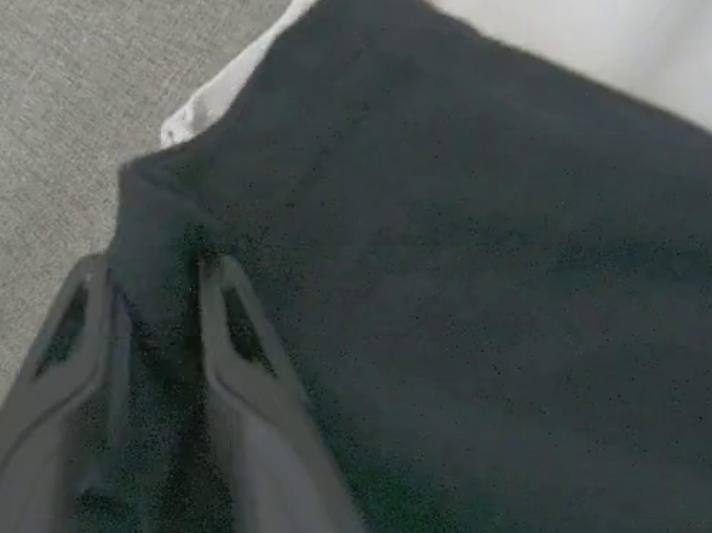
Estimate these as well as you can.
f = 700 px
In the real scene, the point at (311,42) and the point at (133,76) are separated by 5 cm, point to point.
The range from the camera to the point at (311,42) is 13 cm.
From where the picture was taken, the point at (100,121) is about 15 cm away.
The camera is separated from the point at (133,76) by 16 cm.
